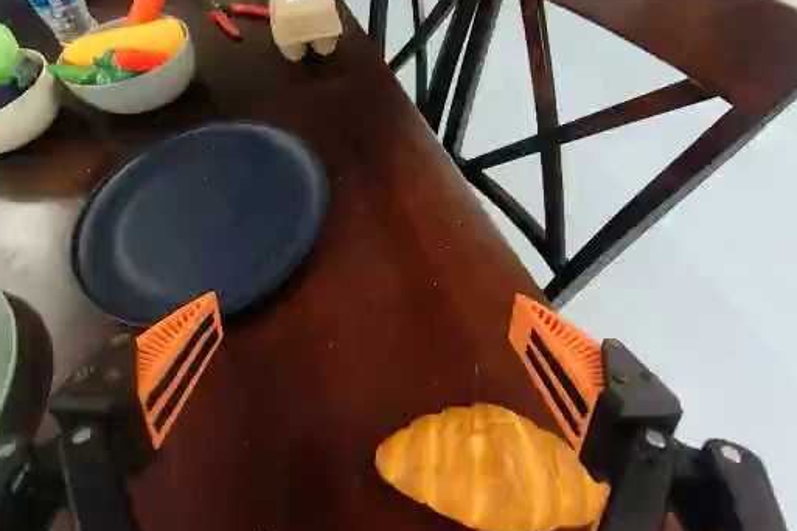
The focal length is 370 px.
**Question:** Would you say the dark plate @ [198, 219] is wider than 0.1 metres?
**Answer:** Yep

**Question:** which one is more distant the tabletop @ [382, 306] or the dark plate @ [198, 219]
**Answer:** the dark plate

**Question:** Distance of the dark plate @ [198, 219] relative to the croissant @ [488, 471]? No need to be exact.
**Answer:** Around 0.33 metres, point to point.

